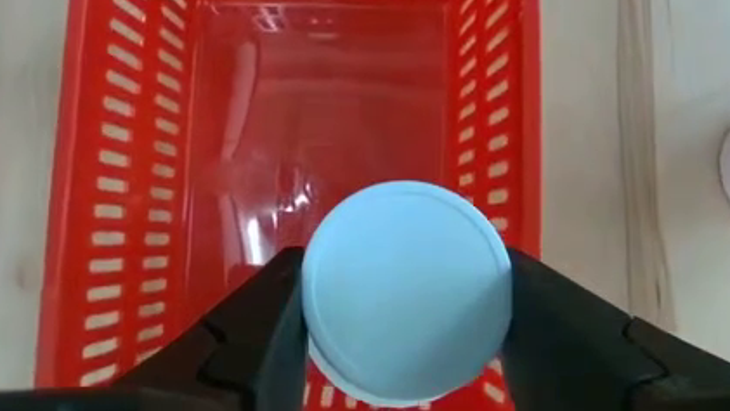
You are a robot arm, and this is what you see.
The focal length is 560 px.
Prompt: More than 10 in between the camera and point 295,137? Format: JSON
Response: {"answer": false}

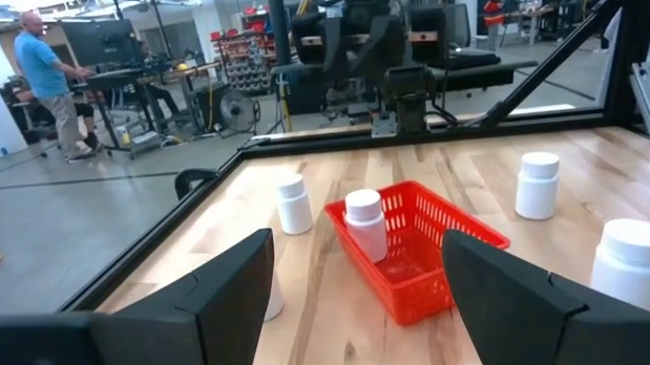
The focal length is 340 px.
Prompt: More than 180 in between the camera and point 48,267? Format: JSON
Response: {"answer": false}

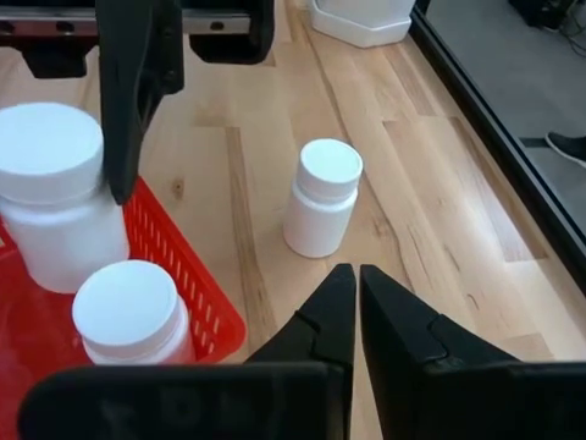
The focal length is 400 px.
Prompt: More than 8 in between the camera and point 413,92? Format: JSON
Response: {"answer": true}

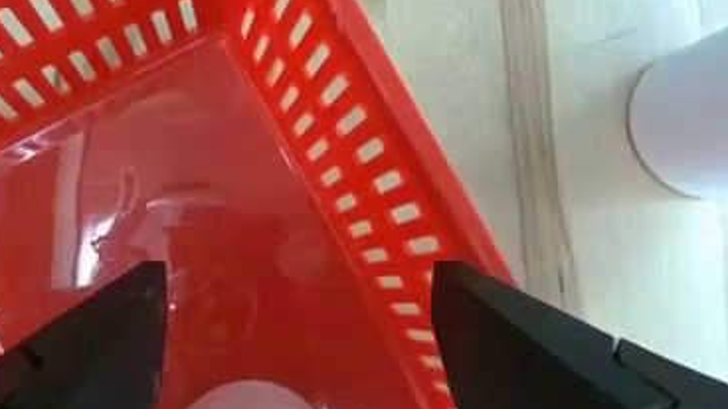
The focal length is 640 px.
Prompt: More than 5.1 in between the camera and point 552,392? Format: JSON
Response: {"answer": false}

